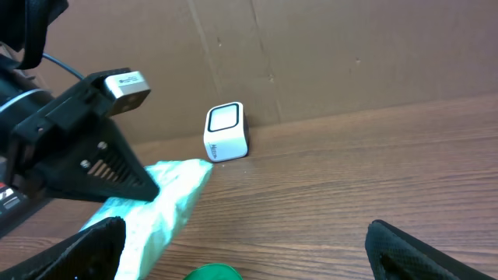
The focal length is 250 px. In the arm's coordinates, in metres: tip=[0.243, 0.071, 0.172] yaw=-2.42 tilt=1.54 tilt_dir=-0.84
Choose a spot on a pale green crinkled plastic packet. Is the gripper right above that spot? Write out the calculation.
Pale green crinkled plastic packet: pixel (156, 218)
Spot straight below the gripper: below the image
Gap right in the image: about -0.086 m
Gap up in the image: about 0.078 m
Image right, in the arm's axes = (cos(yaw), sin(yaw)) = (cos(-2.42), sin(-2.42)) = (-0.751, -0.661)
Image up, in the arm's axes = (-sin(yaw), cos(yaw)) = (0.661, -0.751)
Move = gap right * image right + gap up * image up = -0.086 * (-0.751, -0.661) + 0.078 * (0.661, -0.751) = (0.116, -0.002) m
Target = tip + move = (0.243, 0.071) + (0.116, -0.002) = (0.359, 0.069) m
Distance to move = sqrt(0.116^2 + (-0.002)^2) = 0.116 m
Lined up (within 0.02 m)? 0.116 >= 0.02, so no
